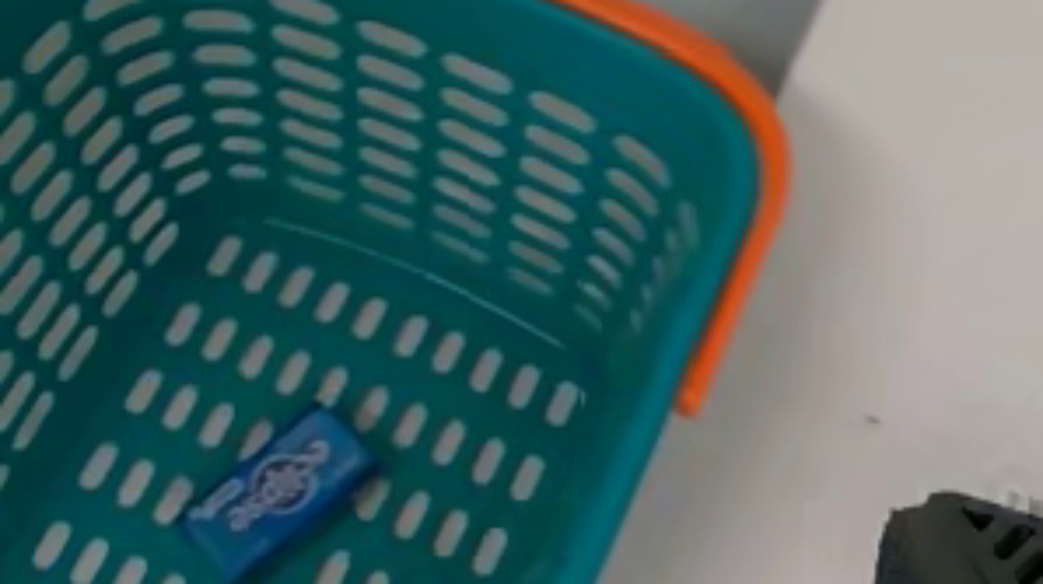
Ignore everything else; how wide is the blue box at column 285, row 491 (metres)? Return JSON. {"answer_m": 0.039}
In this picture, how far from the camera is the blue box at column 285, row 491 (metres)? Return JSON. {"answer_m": 0.548}
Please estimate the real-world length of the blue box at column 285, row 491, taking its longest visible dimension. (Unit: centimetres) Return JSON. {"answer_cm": 7.4}
